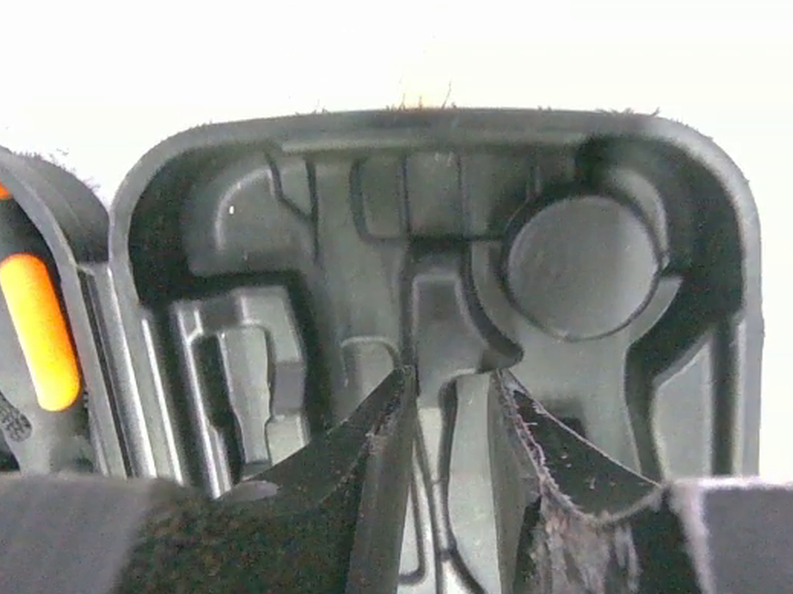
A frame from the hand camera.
1. Pulling the tool case at (275, 261) to centre it in the picture: is the leading edge its right or left side?
right
2. Compared with panning left, does panning the camera right carry less or more chance of the tool case at (275, 261) blocking the middle of the view?
less
